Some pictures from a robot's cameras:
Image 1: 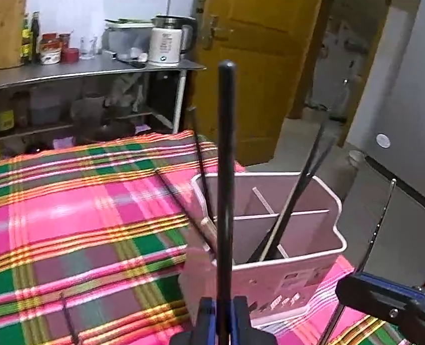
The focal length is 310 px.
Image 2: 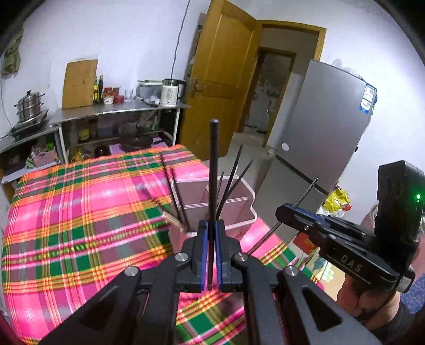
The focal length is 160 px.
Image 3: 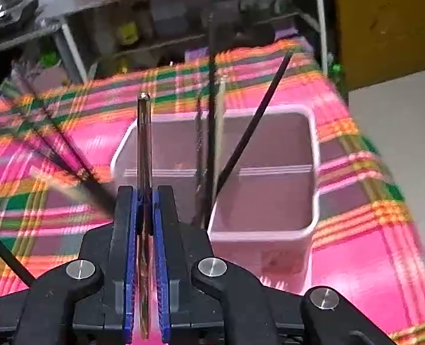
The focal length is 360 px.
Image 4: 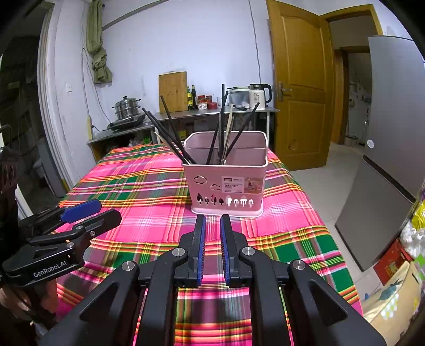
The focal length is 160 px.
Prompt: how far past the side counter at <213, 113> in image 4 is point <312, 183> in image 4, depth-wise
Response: roughly 22.0 centimetres

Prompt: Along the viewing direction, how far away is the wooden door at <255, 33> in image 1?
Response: roughly 163.2 centimetres

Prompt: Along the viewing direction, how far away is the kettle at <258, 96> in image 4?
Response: roughly 122.7 centimetres

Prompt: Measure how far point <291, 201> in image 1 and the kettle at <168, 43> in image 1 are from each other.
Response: roughly 120.2 centimetres

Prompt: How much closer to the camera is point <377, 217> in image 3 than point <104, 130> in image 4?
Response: 111.8 centimetres

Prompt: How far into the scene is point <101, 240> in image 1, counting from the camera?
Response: roughly 37.9 centimetres

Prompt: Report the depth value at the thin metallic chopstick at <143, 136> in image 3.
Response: roughly 11.8 centimetres

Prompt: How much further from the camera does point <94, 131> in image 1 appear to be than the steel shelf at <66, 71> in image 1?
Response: roughly 26.4 centimetres

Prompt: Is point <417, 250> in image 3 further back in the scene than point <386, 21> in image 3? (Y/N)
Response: N

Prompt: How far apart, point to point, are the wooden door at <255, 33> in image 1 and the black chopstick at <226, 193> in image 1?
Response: roughly 177.0 centimetres

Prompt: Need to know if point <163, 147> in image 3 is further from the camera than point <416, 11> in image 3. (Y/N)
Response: N

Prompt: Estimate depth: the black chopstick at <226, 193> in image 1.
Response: roughly 7.9 centimetres

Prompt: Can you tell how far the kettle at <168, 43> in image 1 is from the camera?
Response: roughly 128.0 centimetres

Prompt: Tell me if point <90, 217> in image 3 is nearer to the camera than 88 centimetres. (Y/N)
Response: Y

